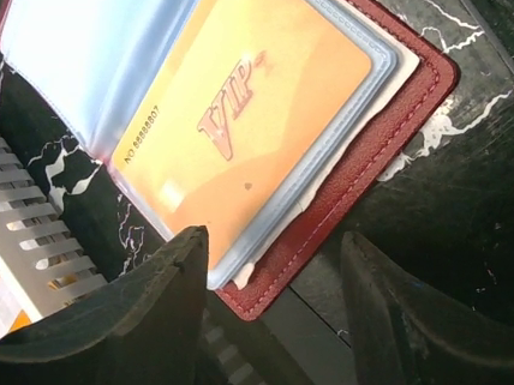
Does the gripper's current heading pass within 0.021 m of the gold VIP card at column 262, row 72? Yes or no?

No

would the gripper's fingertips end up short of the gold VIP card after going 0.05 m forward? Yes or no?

No

